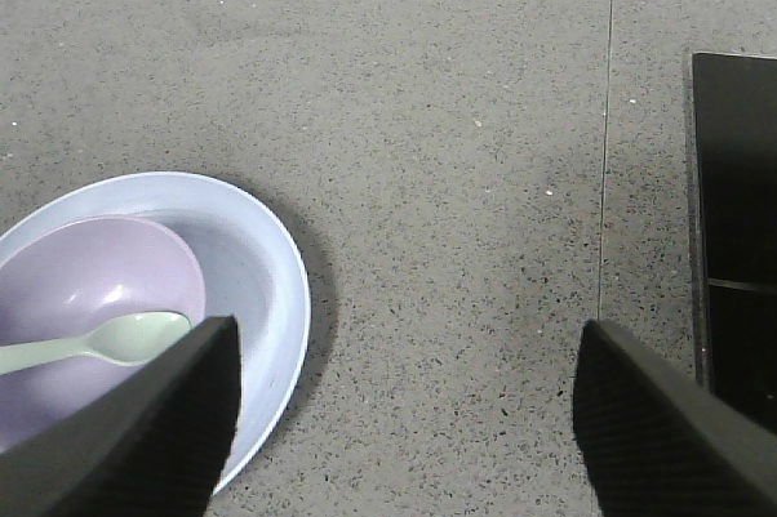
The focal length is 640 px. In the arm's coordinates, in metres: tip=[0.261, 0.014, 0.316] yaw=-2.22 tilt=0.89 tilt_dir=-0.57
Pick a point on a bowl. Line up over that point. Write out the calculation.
Bowl: pixel (96, 270)
Where the gripper would land: (445, 499)
Error right in the picture: about -0.218 m
Error up in the picture: about 0.132 m
Picture right, in the arm's axes = (cos(yaw), sin(yaw)) = (cos(-2.22), sin(-2.22)) = (-0.605, -0.797)
Picture up, in the arm's axes = (-sin(yaw), cos(yaw)) = (0.797, -0.605)
Move = error right * picture right + error up * picture up = -0.218 * (-0.605, -0.797) + 0.132 * (0.797, -0.605) = (0.237, 0.094) m
Goal = tip + move = (0.261, 0.014) + (0.237, 0.094) = (0.498, 0.108) m
Distance to move = sqrt(0.237^2 + 0.094^2) = 0.255 m
Lined up already (within 0.02 m)? 0.255 >= 0.02, so no
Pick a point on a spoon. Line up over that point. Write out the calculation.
Spoon: pixel (133, 338)
Where the gripper would land: (445, 499)
Error right in the picture: about -0.182 m
Error up in the picture: about 0.086 m
Picture right, in the arm's axes = (cos(yaw), sin(yaw)) = (cos(-2.22), sin(-2.22)) = (-0.605, -0.797)
Picture up, in the arm's axes = (-sin(yaw), cos(yaw)) = (0.797, -0.605)
Move = error right * picture right + error up * picture up = -0.182 * (-0.605, -0.797) + 0.086 * (0.797, -0.605) = (0.179, 0.093) m
Goal = tip + move = (0.261, 0.014) + (0.179, 0.093) = (0.440, 0.107) m
Distance to move = sqrt(0.179^2 + 0.093^2) = 0.202 m
Lined up already (within 0.02 m)? 0.202 >= 0.02, so no
